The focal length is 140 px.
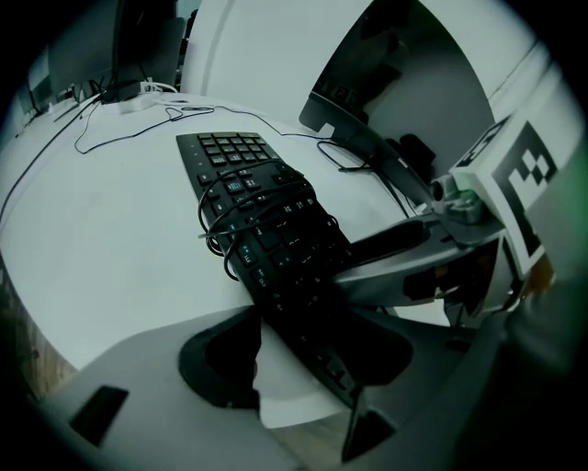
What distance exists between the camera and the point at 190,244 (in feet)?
0.37

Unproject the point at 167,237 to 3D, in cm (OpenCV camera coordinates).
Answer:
(-12.1, 0.2, 10.4)

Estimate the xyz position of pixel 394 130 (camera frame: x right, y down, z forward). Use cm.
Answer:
(24.7, -26.3, 25.2)

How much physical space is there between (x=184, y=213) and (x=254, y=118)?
12.80 inches

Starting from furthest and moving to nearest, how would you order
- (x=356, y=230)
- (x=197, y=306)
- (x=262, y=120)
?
(x=262, y=120) > (x=356, y=230) > (x=197, y=306)

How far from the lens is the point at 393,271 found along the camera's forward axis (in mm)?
75

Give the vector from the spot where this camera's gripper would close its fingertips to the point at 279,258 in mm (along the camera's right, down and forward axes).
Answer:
(-21, -35, 0)

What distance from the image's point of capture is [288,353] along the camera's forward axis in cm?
10.5

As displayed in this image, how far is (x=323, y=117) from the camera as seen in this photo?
1.068 ft

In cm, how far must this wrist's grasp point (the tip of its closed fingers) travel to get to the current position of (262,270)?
4.3

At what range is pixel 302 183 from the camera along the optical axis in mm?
135

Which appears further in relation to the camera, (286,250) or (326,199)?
(326,199)

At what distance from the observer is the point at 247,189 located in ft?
0.42

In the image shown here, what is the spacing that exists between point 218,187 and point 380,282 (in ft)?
0.51

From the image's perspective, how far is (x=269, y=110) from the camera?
0.36m

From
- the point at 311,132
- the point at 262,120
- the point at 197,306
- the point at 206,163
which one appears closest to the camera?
the point at 197,306

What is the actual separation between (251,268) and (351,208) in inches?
8.92

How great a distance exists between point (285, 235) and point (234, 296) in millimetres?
72

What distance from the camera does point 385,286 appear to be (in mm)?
80

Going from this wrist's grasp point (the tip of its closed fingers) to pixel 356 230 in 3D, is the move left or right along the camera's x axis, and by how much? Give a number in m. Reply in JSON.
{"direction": "right", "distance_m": 0.103}

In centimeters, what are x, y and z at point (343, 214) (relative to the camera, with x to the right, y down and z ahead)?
(8.5, -3.7, 23.8)

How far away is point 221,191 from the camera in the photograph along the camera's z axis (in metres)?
0.12

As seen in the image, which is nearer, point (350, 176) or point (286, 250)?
point (286, 250)

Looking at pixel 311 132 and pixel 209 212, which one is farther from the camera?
pixel 311 132

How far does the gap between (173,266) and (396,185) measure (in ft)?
2.16

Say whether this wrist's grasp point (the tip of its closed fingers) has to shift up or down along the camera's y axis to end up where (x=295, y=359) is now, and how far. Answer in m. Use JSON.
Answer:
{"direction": "down", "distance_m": 0.064}

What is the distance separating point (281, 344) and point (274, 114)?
0.55 metres
